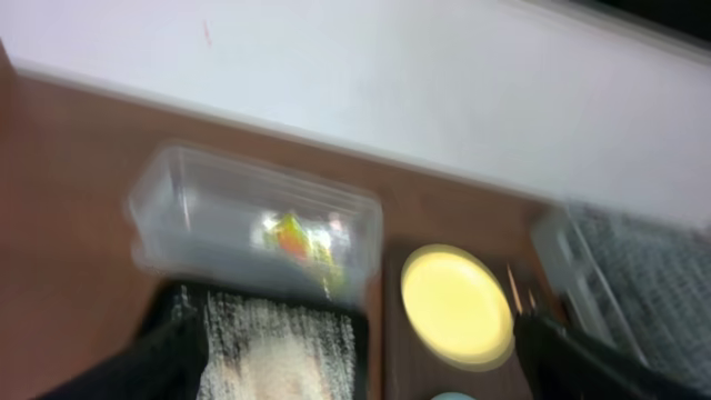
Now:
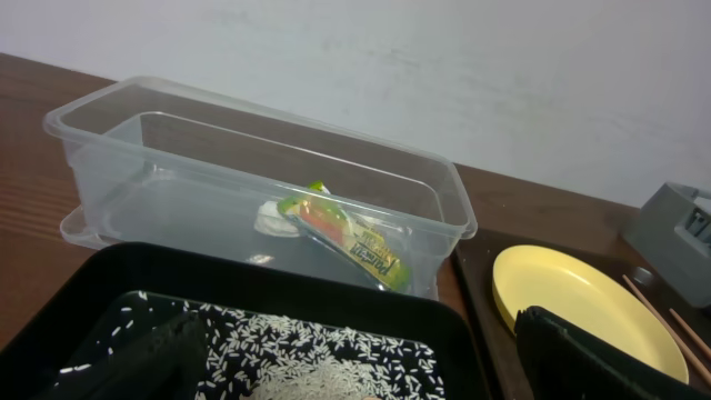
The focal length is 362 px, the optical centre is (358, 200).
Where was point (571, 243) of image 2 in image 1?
[482, 241]
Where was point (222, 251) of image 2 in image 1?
[229, 270]
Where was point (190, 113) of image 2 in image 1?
[202, 168]
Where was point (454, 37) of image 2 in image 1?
[409, 75]
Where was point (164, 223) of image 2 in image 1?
[194, 256]
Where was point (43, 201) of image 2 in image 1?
[115, 229]
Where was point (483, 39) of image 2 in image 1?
[433, 78]
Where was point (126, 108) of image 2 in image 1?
[161, 173]
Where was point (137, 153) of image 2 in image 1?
[178, 230]
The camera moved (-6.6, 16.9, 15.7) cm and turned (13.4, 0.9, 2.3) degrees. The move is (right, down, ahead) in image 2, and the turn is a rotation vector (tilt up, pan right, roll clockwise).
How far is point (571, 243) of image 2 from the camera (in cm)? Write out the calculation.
Match in image 1: (482, 241)
Lens distortion: small
Corrected for the turn = (482, 241) rotated by (-13.4, -0.9, -2.3) degrees = (486, 325)
Shift in x = 486 − 571 = -85 px
Pixels from centre = 486 − 358 = 128 px
Depth = (focal length × move right − pixels from centre × move ahead) / shift = (362 × (-6.6) − 128 × 15.7) / (-85) = (-2389.2 − 2009.6) / (-85) = -4398.8 / (-85) = 51.8 cm
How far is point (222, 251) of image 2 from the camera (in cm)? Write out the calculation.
Match in image 1: (229, 270)
Lens distortion: small
Corrected for the turn = (229, 270) rotated by (-13.4, -0.9, -2.3) degrees = (217, 370)
Shift in y = 370 − 251 = 119 px
Pixels from centre = 370 − 200 = 170 px
Depth = (focal length × move down − pixels from centre × move ahead) / shift = (362 × 16.9 − 170 × 15.7) / 119 = (6117.8 − 2669) / 119 = 3448.8 / 119 = 29.0 cm
